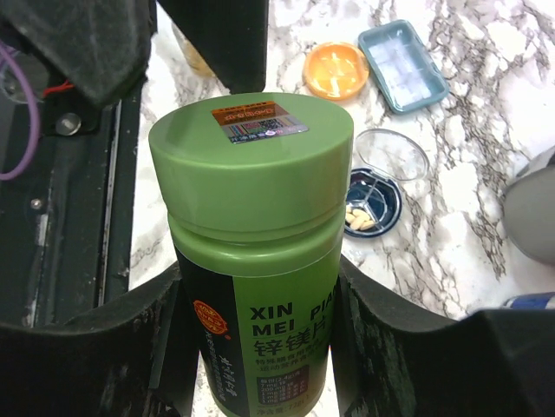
**Question:** In a per-half count of items, which half's total, right or left, does the teal box located at 403,65 not add to?
**Answer:** left

**Question:** Tapping the teal box located at 403,65 on its right edge sends it which way, away from the centre or toward the centre of the image?
**Answer:** toward the centre

